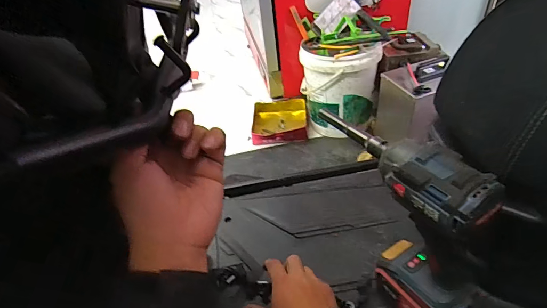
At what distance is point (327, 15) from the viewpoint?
4.211 feet

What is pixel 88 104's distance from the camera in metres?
0.235

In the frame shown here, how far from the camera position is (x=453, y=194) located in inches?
11.96

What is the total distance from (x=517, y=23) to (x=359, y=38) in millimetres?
939

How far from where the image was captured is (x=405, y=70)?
110.4 centimetres

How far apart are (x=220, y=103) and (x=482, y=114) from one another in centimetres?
144.2

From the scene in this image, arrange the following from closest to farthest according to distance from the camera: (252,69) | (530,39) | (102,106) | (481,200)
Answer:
(102,106) < (481,200) < (530,39) < (252,69)

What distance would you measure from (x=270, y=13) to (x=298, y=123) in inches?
18.08

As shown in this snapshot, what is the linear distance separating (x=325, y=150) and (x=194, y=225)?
1103mm

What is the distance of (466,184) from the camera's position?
0.303 m

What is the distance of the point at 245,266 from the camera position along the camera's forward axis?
580 millimetres

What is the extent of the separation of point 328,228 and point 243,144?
0.891 metres

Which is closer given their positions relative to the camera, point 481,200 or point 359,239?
point 481,200

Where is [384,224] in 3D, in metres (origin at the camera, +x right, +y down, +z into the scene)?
(0.192, 0.123, 0.597)

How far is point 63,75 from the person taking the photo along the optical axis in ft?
0.706

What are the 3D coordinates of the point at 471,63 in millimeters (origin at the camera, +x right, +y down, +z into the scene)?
(228, -104, 396)

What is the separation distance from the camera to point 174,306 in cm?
25.7

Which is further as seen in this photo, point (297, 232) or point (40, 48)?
point (297, 232)

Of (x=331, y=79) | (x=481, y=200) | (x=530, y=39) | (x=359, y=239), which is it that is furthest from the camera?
(x=331, y=79)

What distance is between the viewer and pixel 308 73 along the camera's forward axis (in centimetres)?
132.1

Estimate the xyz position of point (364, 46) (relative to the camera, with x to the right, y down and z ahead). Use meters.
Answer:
(0.328, -0.387, 1.230)

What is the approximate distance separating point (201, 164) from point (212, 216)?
0.051m

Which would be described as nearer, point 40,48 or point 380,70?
point 40,48
